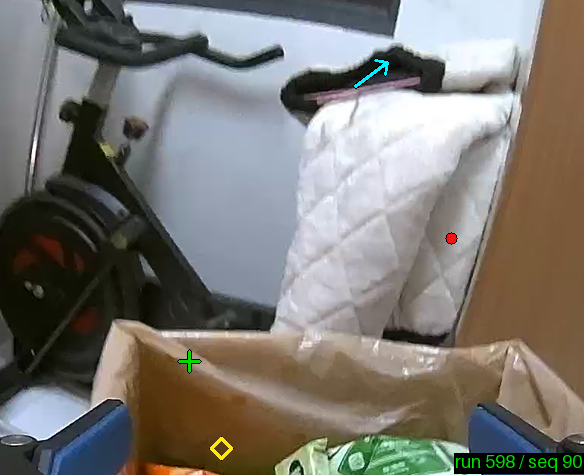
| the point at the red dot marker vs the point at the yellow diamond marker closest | the point at the yellow diamond marker |
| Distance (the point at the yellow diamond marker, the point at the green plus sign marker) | 7.3 centimeters |
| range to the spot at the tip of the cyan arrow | 84.9 centimeters |
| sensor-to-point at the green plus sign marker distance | 36.9 centimeters |
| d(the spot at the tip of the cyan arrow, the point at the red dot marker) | 29.0 centimeters |
